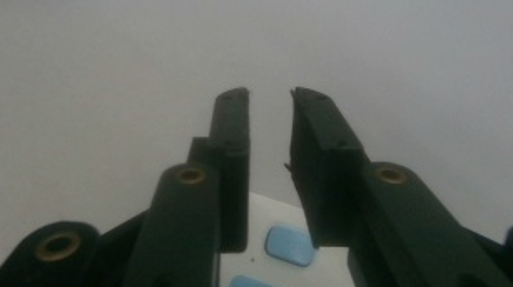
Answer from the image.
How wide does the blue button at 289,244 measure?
1.2 cm.
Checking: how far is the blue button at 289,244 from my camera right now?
13.6 cm.
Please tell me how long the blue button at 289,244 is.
1.8 cm.
